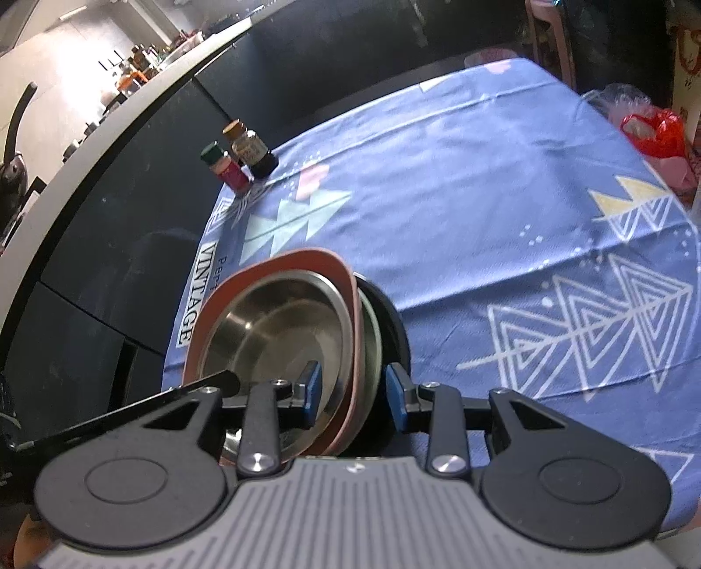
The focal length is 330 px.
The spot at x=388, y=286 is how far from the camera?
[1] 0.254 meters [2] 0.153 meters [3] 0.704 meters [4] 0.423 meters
[1] 0.254 meters
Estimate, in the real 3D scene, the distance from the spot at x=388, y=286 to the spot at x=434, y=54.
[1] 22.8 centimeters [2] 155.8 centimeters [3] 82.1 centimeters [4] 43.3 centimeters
[2] 155.8 centimeters
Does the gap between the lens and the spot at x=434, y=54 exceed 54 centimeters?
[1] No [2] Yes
[2] Yes
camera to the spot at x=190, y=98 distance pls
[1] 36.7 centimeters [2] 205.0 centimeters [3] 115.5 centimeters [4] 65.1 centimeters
[4] 65.1 centimeters
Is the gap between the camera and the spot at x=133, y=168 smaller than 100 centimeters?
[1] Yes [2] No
[1] Yes
